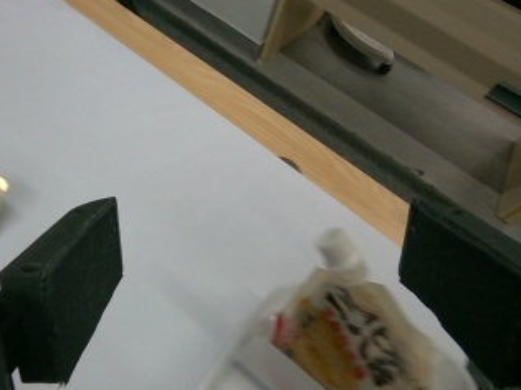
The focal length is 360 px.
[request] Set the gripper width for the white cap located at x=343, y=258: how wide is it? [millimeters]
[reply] 17 millimeters
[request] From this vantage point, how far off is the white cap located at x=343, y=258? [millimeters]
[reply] 181 millimeters
